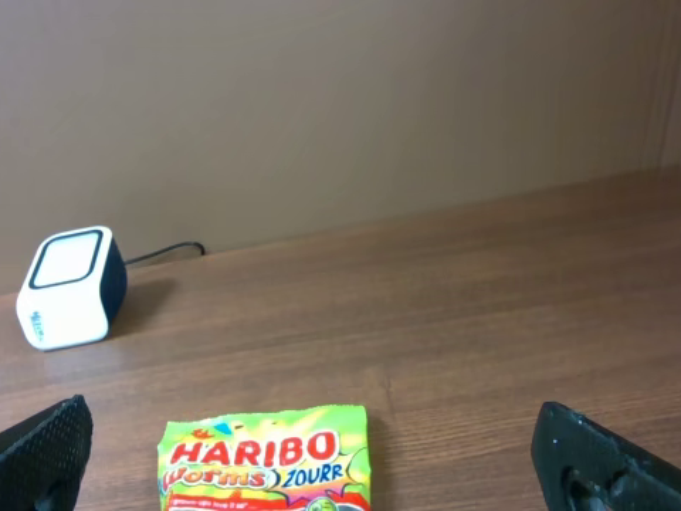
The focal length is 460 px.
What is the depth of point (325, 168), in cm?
60.5
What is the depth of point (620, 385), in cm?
31.7
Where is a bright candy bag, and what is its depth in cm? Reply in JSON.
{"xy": [283, 460], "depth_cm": 28.0}
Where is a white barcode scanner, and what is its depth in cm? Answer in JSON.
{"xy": [75, 284], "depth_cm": 47.6}
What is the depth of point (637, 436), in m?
0.280
